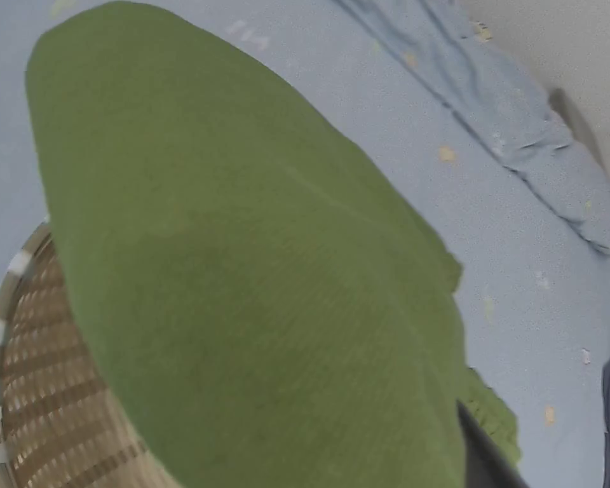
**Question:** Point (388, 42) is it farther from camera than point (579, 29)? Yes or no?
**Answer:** no

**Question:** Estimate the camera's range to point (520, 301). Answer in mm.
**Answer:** 443

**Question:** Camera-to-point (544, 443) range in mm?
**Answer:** 367

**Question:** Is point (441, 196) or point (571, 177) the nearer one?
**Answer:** point (441, 196)

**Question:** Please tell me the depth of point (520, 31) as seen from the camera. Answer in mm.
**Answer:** 1088

